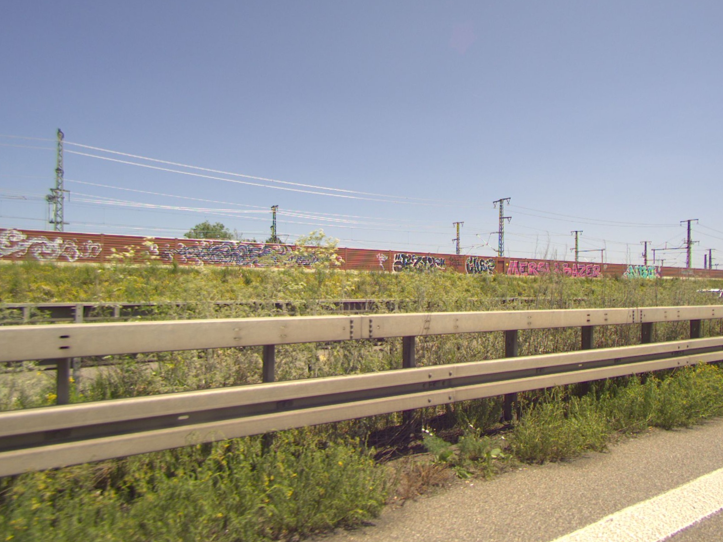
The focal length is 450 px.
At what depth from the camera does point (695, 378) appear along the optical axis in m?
5.13

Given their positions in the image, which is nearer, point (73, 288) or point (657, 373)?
point (657, 373)

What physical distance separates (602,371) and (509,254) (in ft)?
169

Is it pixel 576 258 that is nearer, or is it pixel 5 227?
pixel 5 227

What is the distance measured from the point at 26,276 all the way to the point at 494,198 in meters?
57.8

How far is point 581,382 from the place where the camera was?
16.4 ft

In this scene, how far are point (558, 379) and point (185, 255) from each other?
34.5 m

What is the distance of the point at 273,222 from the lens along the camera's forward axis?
7379cm

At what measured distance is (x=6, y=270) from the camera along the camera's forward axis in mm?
27405

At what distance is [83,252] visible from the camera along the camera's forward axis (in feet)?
104

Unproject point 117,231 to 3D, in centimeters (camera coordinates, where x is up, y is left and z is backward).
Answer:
(279, 1781, -3265)

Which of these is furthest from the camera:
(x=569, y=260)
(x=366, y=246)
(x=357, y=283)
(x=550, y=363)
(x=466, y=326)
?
(x=569, y=260)

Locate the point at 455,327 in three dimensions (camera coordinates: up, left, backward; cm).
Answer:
(-49, -86, -409)

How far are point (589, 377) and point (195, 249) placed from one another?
34.4m

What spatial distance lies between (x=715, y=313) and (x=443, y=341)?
5711 mm

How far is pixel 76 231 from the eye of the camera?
3140 centimetres

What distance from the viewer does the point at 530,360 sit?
4304mm

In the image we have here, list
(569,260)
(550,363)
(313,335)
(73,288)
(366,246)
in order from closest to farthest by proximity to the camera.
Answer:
(313,335)
(550,363)
(73,288)
(366,246)
(569,260)

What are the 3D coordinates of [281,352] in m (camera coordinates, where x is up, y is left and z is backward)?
(-0.79, 0.81, -4.50)

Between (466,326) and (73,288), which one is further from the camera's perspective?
(73,288)

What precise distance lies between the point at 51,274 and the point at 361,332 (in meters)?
30.9

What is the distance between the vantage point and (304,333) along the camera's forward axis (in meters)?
3.31

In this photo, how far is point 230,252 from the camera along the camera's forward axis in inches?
1451
